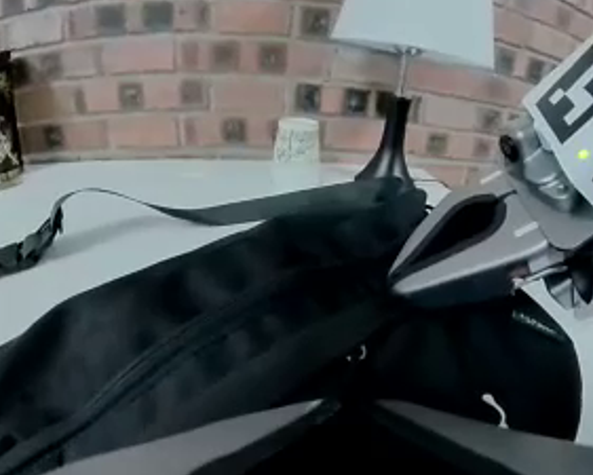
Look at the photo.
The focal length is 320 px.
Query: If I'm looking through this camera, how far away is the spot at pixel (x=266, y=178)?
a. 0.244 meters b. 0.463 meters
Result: b. 0.463 meters
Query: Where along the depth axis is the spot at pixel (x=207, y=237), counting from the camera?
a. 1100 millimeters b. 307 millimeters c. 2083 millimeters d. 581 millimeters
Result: b. 307 millimeters
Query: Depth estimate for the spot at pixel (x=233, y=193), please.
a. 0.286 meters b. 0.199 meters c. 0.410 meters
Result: c. 0.410 meters
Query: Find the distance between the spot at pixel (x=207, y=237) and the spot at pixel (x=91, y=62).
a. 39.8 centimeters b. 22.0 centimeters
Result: a. 39.8 centimeters
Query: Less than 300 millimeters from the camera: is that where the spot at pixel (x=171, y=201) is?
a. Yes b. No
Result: b. No
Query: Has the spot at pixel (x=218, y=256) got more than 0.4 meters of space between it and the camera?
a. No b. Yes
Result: a. No
